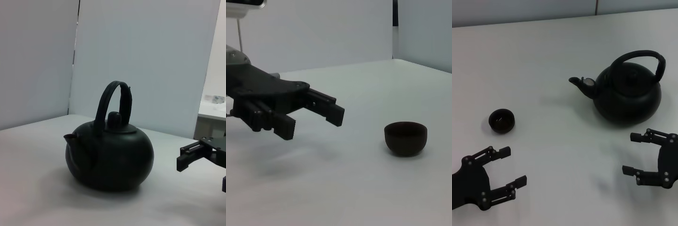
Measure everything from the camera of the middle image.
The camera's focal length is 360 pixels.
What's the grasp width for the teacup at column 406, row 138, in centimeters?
around 4.9 cm
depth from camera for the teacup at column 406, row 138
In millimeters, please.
around 409 mm
